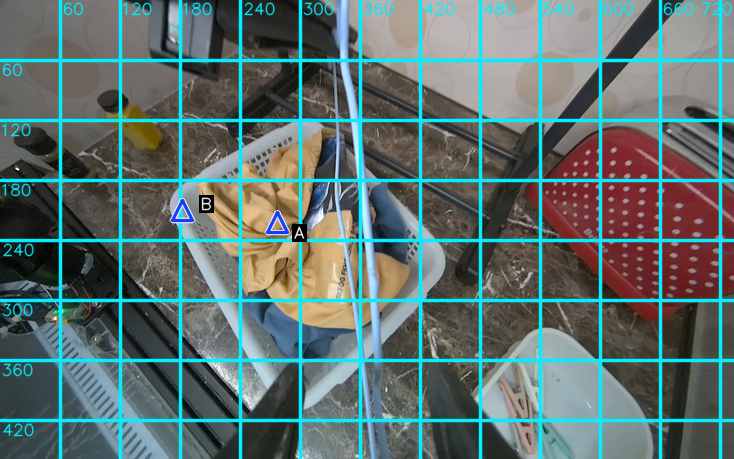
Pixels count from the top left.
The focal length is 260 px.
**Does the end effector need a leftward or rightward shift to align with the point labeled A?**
Left.

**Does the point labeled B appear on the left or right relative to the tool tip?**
Left.

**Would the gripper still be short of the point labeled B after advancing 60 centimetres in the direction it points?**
Nope.

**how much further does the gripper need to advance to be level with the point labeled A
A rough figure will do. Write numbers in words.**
Twenty-one centimetres.

